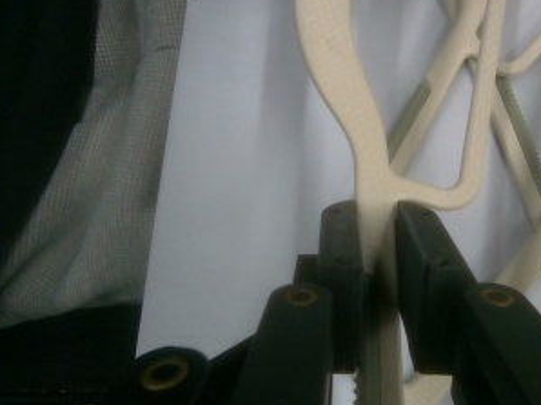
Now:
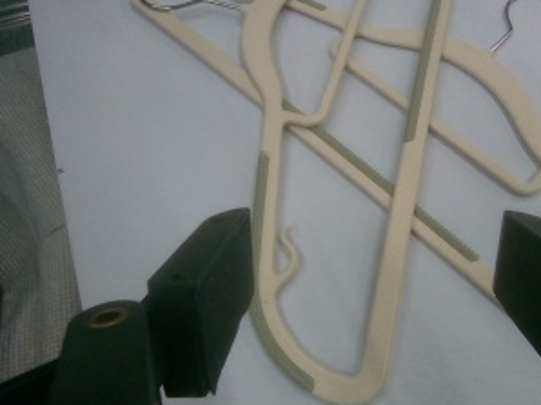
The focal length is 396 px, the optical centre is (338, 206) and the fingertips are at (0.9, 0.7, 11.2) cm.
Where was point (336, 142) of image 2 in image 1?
[515, 105]
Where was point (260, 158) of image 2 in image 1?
[420, 87]
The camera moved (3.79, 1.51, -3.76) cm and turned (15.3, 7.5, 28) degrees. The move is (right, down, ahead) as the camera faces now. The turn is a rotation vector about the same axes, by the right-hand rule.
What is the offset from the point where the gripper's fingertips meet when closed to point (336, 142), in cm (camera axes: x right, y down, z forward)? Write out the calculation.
In image 1: (515, 105)
Lens distortion: small
Corrected for the turn = (515, 105) rotated by (-15.3, -7.5, -28) degrees = (413, 158)
Disparity in x = 413 - 336 = 77 px
Pixels from centre = 413 - 338 = 75 px
Depth = (focal length × move right - pixels from centre × move ahead) / disparity = (396 × 3.79 - 75 × (-3.76)) / 77 = (1500.84 - (-282)) / 77 = 1782.84 / 77 = 23.2 cm
Right of the camera = (x - centre x) × depth / focal length = (336 - 338) × 23.2 / 396 = -0.1 cm
Down from the camera = (y - centre y) × depth / focal length = (142 - 206) × 23.2 / 396 = -3.7 cm
Offset = (right, down, depth) - fingertips = (-0.1, -3.7, 23.2) - (0.9, 0.7, 11.2) = (-1.0, -4.4, 12.0) cm
Between the fingers? no
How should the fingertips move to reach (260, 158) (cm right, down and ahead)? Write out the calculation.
In image 1: (420, 87)
Lens distortion: small
Corrected for the turn = (420, 87) rotated by (-15.3, -7.5, -28) degrees = (329, 182)
Disparity in x = 329 - 260 = 69 px
Pixels from centre = 329 - 338 = -9 px
Depth = (focal length × move right - pixels from centre × move ahead) / disparity = (396 × 3.79 - (-9) × (-3.76)) / 69 = (1500.84 - 33.84) / 69 = 1467 / 69 = 21.3 cm
Right of the camera = (x - centre x) × depth / focal length = (260 - 338) × 21.3 / 396 = -4.2 cm
Down from the camera = (y - centre y) × depth / focal length = (158 - 206) × 21.3 / 396 = -2.6 cm
Offset = (right, down, depth) - fingertips = (-4.2, -2.6, 21.3) - (0.9, 0.7, 11.2) = (-5.1, -3.3, 10.1) cm
Between the fingers? no
